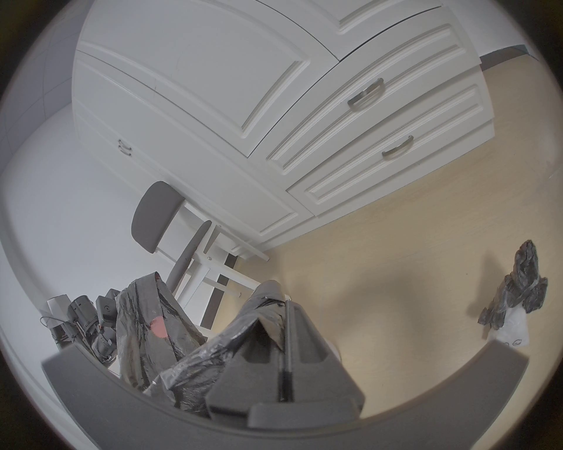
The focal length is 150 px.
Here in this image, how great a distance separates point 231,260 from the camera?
4.461ft

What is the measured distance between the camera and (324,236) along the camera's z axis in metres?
0.658

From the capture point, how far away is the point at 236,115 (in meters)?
0.385

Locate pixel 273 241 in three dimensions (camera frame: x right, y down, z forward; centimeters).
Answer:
(-5.0, 9.3, 90.0)

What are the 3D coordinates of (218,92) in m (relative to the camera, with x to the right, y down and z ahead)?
(-0.182, -0.387, 0.332)

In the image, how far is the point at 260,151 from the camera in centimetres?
46.3

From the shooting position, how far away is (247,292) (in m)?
0.907

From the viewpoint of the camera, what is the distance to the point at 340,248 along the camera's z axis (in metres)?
0.548

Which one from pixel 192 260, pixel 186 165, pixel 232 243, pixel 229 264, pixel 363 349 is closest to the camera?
pixel 363 349

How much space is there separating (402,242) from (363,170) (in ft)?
0.834

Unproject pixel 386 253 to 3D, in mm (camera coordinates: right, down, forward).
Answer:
(312, 82, 393)

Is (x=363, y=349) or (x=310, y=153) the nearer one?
(x=363, y=349)

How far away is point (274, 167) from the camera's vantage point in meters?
0.498

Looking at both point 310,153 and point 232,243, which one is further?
point 232,243

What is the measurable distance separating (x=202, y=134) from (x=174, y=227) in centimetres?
84.7

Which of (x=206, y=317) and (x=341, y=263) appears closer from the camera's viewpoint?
(x=341, y=263)

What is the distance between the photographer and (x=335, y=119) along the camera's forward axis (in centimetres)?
33.6

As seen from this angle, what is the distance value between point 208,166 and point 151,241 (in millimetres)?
537

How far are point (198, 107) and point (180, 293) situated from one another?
0.630 m

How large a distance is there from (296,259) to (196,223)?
2.229 feet

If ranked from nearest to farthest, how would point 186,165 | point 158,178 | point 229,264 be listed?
1. point 186,165
2. point 158,178
3. point 229,264

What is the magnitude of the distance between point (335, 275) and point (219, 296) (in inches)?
41.38

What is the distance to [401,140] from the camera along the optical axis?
12.87 inches
